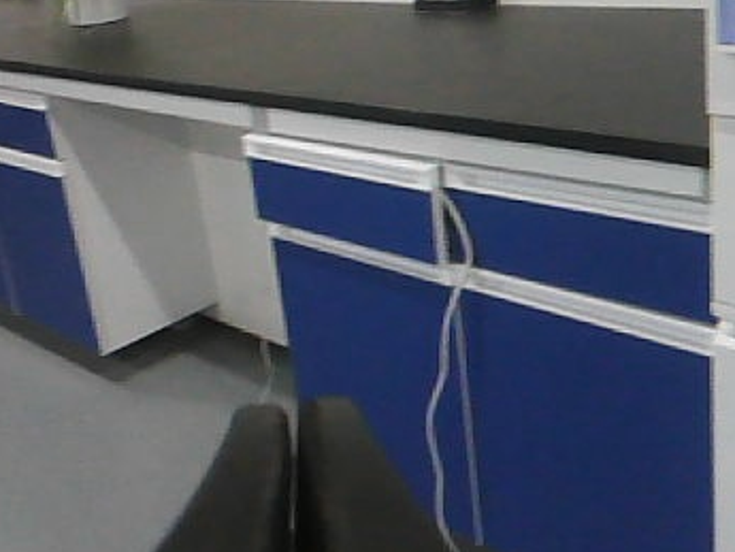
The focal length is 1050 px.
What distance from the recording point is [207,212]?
2427 mm

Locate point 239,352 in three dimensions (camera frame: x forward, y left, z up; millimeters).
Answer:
(2464, 300, -180)

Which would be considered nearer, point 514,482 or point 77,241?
point 514,482

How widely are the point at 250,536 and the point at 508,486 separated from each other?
58.95 inches

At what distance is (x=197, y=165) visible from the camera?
237.4cm

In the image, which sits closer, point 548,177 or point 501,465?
point 548,177

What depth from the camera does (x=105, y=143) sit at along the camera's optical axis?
219.7cm

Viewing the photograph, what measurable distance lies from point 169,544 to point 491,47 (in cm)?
163.6

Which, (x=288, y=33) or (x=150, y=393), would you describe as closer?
(x=288, y=33)

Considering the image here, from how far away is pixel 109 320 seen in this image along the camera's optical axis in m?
2.337

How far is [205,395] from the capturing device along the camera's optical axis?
2294 millimetres

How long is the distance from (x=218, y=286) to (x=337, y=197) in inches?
41.96

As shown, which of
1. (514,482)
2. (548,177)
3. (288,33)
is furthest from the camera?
(288,33)

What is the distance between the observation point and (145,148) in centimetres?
227.2

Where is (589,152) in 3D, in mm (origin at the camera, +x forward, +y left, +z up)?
(1192, -246, 139)

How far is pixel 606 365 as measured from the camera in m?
1.322

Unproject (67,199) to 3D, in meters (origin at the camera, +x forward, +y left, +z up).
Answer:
(2.181, 0.634, 0.161)

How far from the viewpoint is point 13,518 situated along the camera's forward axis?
6.337 feet

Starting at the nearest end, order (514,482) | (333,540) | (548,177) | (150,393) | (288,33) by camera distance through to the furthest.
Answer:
(333,540), (548,177), (514,482), (288,33), (150,393)

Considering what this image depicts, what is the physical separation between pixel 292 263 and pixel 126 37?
810 millimetres

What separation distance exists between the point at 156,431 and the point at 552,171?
122.3 centimetres

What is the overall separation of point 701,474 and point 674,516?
0.089m

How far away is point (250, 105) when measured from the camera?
1.587 meters
